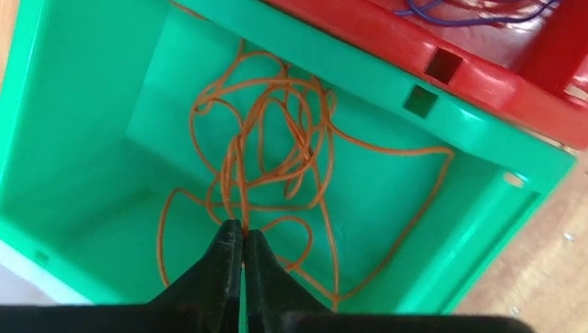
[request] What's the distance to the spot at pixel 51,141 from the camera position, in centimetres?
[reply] About 16.4 centimetres.
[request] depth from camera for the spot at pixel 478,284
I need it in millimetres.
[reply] About 202 millimetres.
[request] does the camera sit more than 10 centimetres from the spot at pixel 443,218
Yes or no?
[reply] Yes.
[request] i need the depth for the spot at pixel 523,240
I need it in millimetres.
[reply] About 194 millimetres.
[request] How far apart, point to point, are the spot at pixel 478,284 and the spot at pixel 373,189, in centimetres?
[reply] About 6.3 centimetres.
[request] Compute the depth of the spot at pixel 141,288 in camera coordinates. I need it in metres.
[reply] About 0.159 metres.
